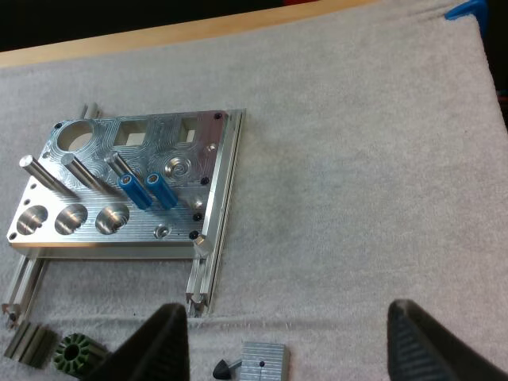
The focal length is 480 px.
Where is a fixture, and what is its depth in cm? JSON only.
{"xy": [190, 144], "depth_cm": 57.1}
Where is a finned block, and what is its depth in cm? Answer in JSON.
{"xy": [261, 359], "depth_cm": 44.9}
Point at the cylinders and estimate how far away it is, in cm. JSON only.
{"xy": [163, 192], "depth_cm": 50.6}
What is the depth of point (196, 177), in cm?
54.4
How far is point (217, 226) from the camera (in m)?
0.533
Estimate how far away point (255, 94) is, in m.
0.671
